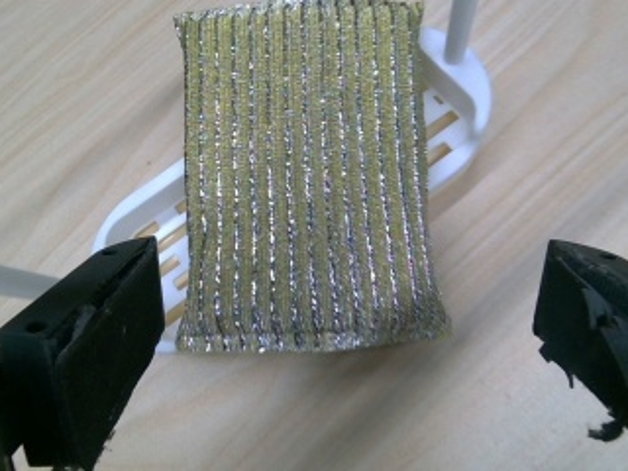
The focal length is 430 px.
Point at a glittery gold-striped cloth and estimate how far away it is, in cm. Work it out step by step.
Location: (311, 279)
Edges: (188, 176), (427, 174)
Size in pixels = sqrt((427 - 188)**2 + (176 - 174)**2) = 239 px
Physical size ~ 8.3 cm
Depth = focal length * physical size / size in pixels = 430 * 8.3 / 239 = 14.9 cm
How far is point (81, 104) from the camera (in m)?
0.215
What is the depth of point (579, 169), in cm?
16.7
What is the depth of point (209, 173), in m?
0.148
